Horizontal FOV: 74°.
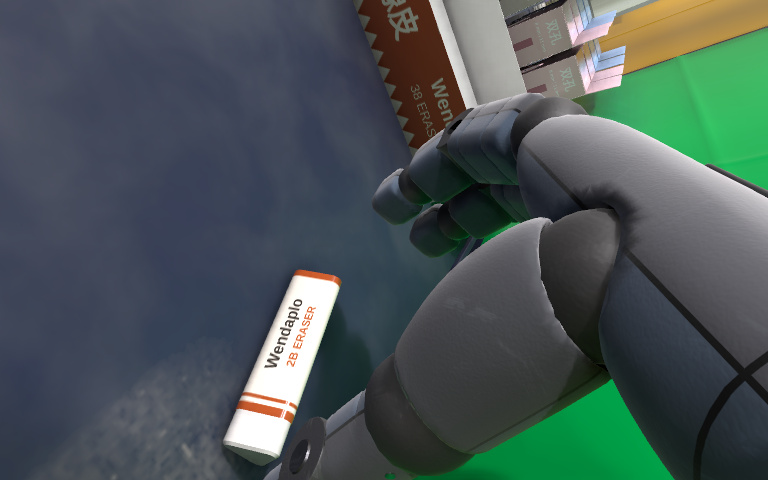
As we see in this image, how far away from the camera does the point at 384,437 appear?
0.09 m

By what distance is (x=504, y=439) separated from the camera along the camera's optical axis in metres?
0.08

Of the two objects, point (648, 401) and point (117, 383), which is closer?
point (648, 401)

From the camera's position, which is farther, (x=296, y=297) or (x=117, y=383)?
(x=296, y=297)

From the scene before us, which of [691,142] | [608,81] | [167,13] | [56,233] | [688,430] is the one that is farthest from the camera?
[608,81]

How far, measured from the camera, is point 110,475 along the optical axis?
13.0 cm

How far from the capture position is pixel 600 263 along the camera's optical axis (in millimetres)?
67

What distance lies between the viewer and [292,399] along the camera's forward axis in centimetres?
16.4

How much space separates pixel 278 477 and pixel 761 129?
38.2 centimetres

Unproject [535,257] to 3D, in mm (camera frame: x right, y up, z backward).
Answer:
(22, -2, -72)

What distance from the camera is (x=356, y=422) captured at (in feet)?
0.31

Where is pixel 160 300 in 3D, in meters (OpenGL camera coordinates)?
(-0.067, -0.018, -0.151)

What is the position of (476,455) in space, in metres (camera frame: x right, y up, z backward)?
(0.034, -0.078, -0.184)

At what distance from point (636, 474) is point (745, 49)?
0.57 metres

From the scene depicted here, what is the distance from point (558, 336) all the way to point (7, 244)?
0.412 feet

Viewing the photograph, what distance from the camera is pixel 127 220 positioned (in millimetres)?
147

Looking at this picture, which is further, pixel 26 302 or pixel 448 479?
pixel 448 479

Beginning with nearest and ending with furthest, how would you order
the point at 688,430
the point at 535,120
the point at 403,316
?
the point at 688,430
the point at 535,120
the point at 403,316

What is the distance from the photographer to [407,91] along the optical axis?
29.3cm

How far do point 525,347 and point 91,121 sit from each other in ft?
0.45

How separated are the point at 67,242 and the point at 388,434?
0.331ft

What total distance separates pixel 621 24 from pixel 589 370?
1.37m

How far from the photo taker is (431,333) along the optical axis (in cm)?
8.1
